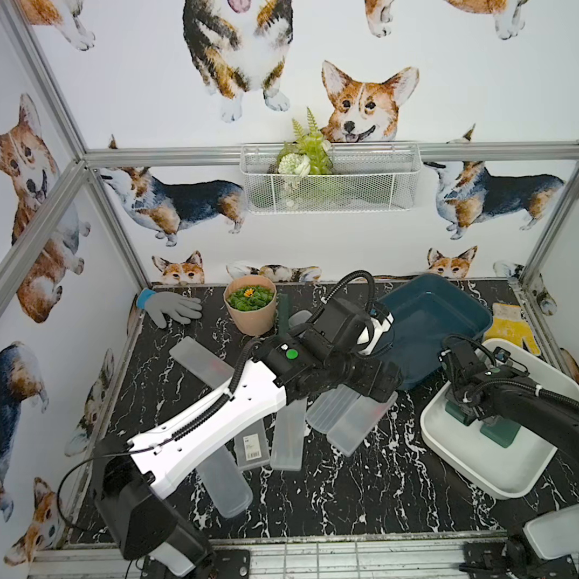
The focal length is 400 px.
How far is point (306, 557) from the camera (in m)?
0.780
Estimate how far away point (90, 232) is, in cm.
98.5
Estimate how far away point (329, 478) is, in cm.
86.6
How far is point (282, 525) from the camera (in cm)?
80.8
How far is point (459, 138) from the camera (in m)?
0.953
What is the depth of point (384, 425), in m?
0.946
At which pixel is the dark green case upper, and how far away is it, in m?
(285, 291), 1.228 m
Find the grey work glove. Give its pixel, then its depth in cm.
(162, 305), 118.6 cm
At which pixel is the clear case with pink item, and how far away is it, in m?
(212, 370), 1.025 m
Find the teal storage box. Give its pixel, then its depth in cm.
(446, 322), 107.7 cm
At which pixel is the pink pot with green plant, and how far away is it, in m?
(251, 300), 1.033 m
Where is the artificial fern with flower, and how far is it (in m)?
(303, 165), 0.831 m
